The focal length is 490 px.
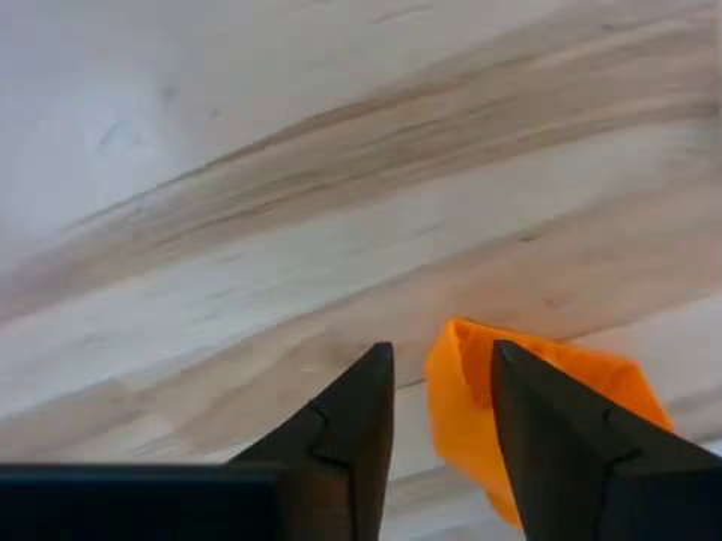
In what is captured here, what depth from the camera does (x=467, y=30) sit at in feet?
0.289

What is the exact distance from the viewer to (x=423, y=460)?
173 mm

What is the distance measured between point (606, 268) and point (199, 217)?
10.0cm

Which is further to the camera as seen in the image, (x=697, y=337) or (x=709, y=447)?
(x=709, y=447)

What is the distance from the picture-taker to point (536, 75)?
0.092m

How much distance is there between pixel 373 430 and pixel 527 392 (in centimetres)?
2.7

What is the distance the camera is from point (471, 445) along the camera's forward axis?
11.8cm

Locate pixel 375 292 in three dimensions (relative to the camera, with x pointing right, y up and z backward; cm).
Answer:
(0.4, -0.6, -12.6)

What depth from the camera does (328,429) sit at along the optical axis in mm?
66

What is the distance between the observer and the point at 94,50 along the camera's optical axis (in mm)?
92

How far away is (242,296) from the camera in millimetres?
127

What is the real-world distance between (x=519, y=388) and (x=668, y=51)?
0.070 m

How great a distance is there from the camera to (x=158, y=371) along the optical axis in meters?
0.145

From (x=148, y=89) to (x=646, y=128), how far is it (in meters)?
0.101

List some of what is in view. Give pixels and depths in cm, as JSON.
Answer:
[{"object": "orange block", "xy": [467, 427], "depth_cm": 11.8}]

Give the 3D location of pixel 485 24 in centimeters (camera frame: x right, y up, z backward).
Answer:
(2.3, 4.5, -8.7)

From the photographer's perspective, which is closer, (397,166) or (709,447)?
(397,166)

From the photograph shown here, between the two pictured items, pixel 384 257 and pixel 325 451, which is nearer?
pixel 325 451
